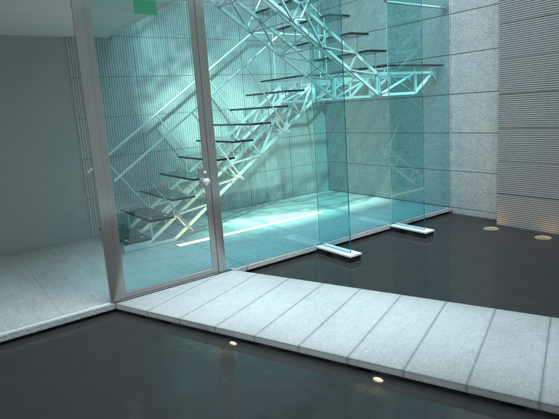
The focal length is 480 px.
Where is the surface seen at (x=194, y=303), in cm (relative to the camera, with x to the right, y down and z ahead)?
(-54, 71, 309)

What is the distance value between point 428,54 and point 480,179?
138cm

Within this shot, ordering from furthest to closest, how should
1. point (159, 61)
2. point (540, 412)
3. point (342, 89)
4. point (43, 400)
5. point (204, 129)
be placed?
point (342, 89) > point (204, 129) > point (159, 61) > point (43, 400) > point (540, 412)

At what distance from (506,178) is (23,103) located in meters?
4.58

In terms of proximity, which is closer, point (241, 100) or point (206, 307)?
point (206, 307)

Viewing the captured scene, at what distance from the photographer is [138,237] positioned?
3.25m

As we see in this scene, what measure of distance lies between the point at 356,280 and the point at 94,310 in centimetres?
178

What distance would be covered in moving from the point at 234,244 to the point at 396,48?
2.31 metres

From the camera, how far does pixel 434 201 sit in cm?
511

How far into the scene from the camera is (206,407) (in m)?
2.09

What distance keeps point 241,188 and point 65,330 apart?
59.9 inches

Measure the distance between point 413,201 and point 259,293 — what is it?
199 centimetres

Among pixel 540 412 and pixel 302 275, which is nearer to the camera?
pixel 540 412

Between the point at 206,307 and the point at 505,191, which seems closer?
the point at 206,307

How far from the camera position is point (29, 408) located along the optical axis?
2.17 meters

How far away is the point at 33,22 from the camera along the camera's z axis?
12.8 feet

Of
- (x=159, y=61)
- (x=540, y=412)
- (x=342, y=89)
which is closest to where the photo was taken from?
(x=540, y=412)

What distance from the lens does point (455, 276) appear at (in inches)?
135

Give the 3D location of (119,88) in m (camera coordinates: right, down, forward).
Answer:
(-1.02, -0.67, 3.07)

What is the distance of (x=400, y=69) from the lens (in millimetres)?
4385

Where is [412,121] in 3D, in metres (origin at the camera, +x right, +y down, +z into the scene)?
(1.20, -0.64, 4.36)

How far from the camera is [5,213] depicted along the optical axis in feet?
14.8

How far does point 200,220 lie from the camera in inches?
138
